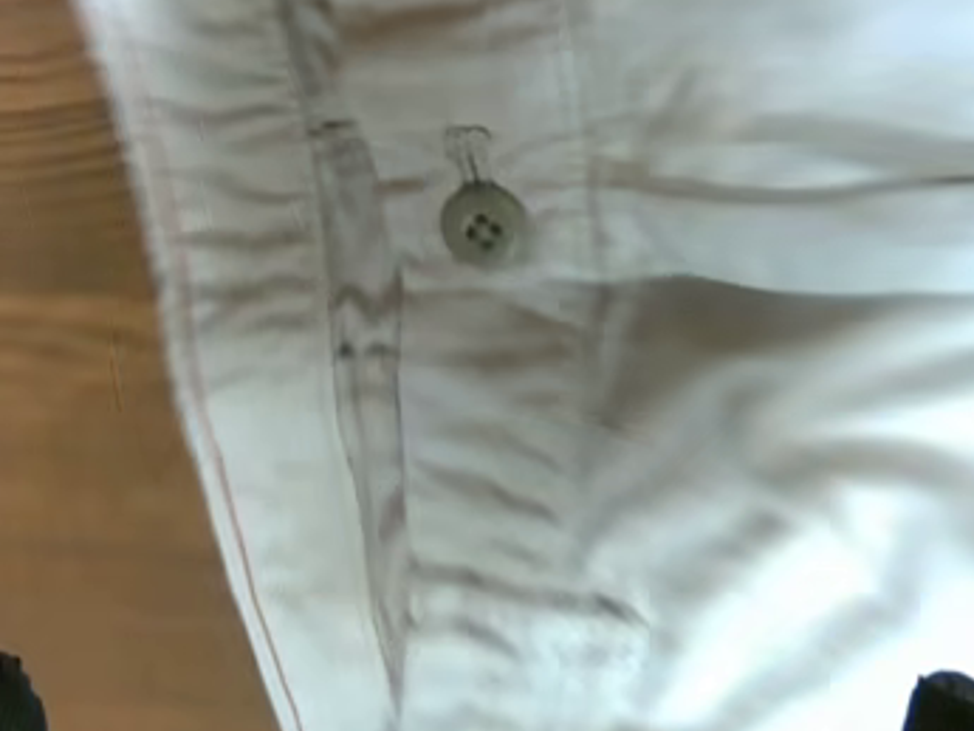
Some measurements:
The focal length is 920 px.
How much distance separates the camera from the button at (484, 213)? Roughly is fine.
0.18 m
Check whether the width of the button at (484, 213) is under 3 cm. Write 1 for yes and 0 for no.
1
